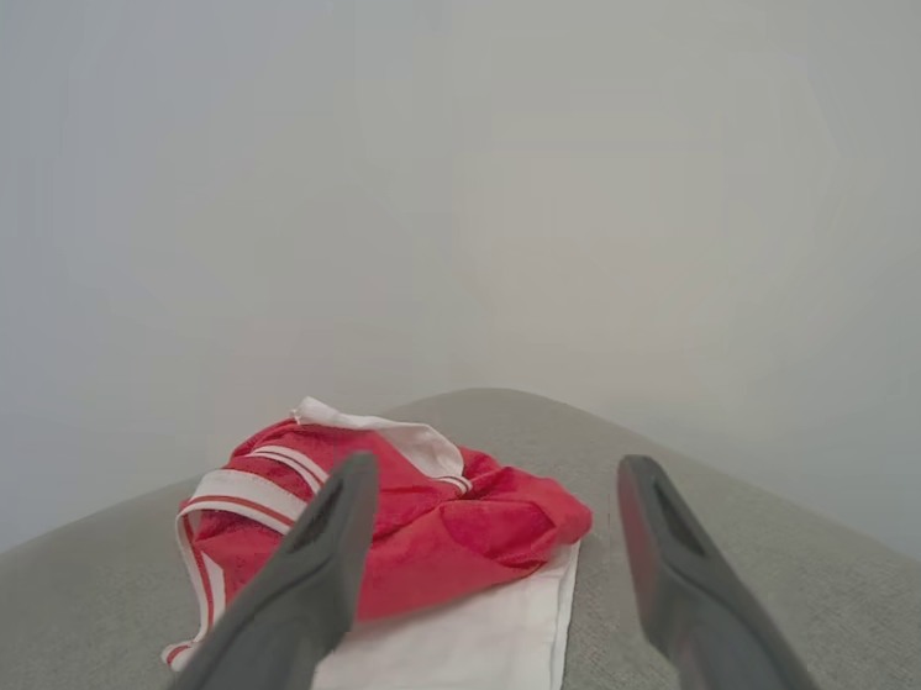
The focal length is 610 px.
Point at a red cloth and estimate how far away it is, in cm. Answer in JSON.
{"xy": [472, 527], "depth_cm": 30.2}
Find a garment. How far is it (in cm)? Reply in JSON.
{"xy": [445, 669], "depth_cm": 27.1}
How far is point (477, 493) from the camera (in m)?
0.34
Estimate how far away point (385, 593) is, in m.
0.28
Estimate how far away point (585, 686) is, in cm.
25.9
